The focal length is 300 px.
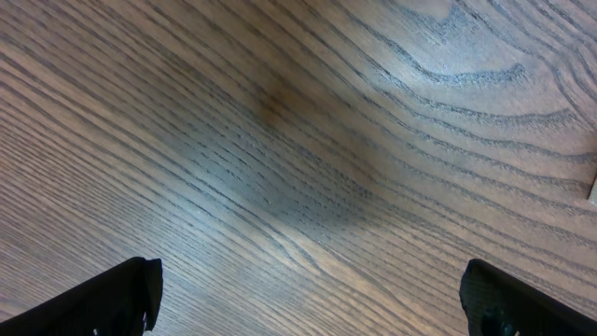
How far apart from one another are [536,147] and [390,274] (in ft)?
0.310

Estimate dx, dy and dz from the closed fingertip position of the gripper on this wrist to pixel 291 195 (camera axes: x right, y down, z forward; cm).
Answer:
(-0.3, -2.0, 5.7)

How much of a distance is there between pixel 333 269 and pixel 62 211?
15.6cm

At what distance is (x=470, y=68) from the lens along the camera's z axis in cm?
12.3

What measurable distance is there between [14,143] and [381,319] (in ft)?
0.732

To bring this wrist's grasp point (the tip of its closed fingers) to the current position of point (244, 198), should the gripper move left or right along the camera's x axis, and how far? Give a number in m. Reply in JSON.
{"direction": "left", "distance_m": 0.027}

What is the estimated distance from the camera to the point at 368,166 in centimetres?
14.4

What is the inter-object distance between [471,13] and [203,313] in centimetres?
21.1

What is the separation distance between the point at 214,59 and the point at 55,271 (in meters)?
0.170

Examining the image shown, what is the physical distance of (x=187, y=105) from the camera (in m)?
0.139

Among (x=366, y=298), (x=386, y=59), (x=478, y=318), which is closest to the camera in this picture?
(x=478, y=318)

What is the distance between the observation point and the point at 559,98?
0.125m

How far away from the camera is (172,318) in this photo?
0.195 metres

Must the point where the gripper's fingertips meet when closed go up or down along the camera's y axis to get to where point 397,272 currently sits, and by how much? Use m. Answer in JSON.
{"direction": "down", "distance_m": 0.023}

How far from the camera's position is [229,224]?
16.2 cm

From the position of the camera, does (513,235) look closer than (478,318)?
No

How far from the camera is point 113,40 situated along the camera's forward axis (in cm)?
13.0

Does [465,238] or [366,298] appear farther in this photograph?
[366,298]

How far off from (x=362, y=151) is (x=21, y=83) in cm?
16.3

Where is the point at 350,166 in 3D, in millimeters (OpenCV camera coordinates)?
(24, -1, 144)

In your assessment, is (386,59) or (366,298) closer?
(386,59)

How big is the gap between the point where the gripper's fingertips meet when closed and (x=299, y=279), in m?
0.084

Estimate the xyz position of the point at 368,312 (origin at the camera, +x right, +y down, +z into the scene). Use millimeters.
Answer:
(41, 85, 179)

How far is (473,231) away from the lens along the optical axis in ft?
0.503

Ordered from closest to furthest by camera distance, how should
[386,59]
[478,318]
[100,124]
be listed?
[478,318]
[386,59]
[100,124]

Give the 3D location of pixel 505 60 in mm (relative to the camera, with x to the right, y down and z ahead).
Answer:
(83, -44, 121)

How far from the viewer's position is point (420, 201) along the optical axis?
149 mm
